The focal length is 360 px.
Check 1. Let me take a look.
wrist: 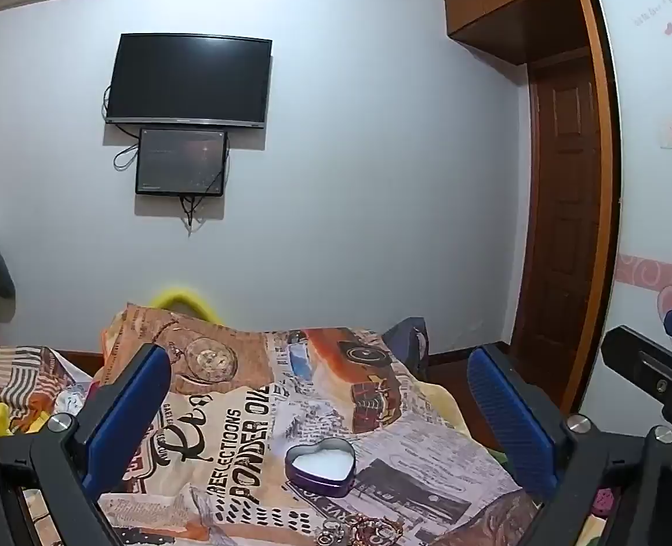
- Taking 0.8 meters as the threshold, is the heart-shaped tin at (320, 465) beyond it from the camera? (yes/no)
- No.
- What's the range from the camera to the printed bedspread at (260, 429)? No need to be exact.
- 0.5 meters.
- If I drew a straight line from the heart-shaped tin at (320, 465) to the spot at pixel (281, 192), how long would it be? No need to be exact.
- 1.3 meters.
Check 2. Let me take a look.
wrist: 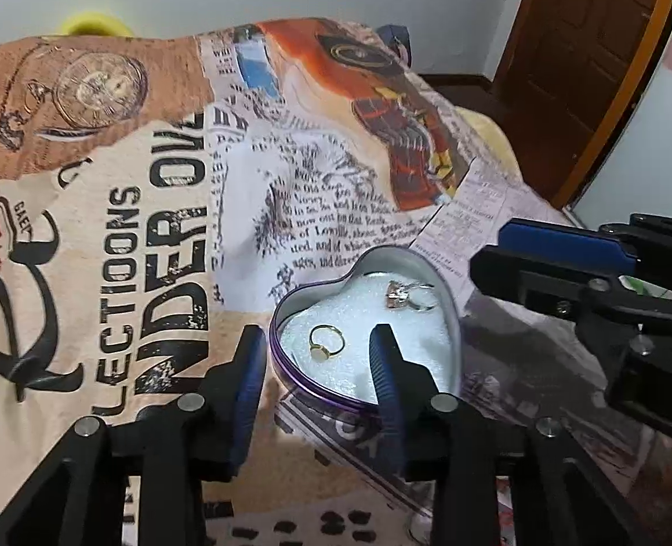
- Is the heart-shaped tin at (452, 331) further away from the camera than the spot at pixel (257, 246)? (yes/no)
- No.
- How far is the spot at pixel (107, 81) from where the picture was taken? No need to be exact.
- 0.3 meters.
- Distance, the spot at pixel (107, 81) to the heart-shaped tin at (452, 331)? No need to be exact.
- 0.5 meters.
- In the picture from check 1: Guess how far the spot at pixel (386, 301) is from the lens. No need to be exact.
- 1.9 meters.
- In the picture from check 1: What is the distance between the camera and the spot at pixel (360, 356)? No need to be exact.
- 1.0 meters.
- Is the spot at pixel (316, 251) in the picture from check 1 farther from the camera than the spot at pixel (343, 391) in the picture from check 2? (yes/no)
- Yes.
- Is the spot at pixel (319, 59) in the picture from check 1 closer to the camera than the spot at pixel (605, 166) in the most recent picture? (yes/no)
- No.
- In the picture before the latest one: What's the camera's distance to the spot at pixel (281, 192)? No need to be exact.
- 1.6 meters.
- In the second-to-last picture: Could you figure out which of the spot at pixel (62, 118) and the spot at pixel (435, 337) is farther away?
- The spot at pixel (435, 337).
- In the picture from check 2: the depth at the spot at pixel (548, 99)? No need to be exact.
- 1.5 meters.
